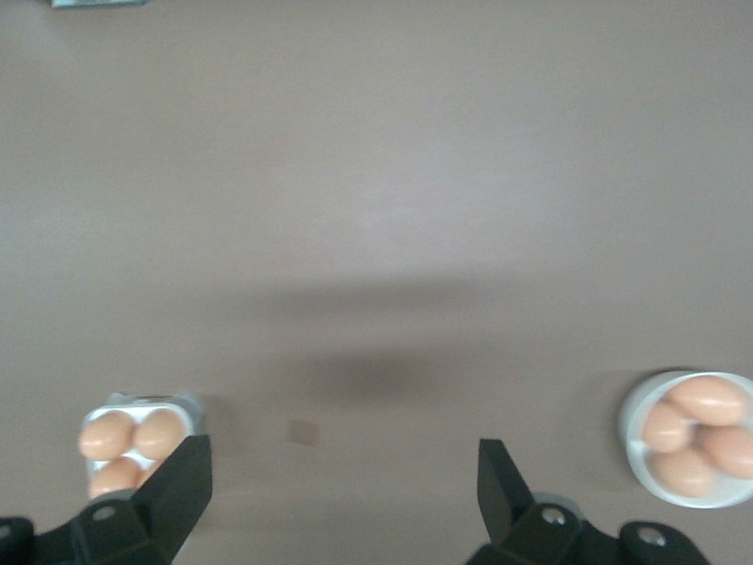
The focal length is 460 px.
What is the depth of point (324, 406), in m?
0.444
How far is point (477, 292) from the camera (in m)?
0.426
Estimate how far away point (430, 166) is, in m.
0.418
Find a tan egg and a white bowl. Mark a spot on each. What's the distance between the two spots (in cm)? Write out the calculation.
Tan egg: at (106, 438), depth ≈ 40.2 cm
White bowl: at (733, 491), depth ≈ 38.7 cm
Difference in the image plane ≈ 54.8 cm
Depth difference = 40.2 - 38.7 = 1.5 cm
Total distance = √(difference in the image plane² + depth difference²) = √(54.8² + 1.5²) = 54.8 cm
